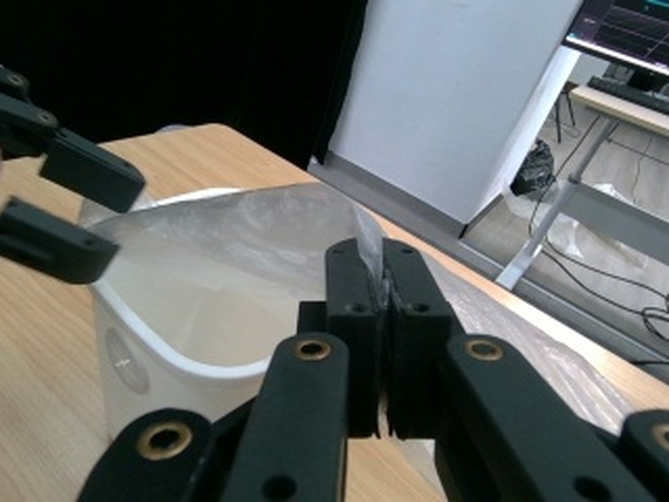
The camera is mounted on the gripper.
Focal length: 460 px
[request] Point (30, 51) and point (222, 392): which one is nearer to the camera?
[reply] Point (222, 392)
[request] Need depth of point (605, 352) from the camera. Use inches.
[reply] Approximately 20.5 inches
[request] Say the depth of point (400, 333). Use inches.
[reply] Approximately 3.0 inches
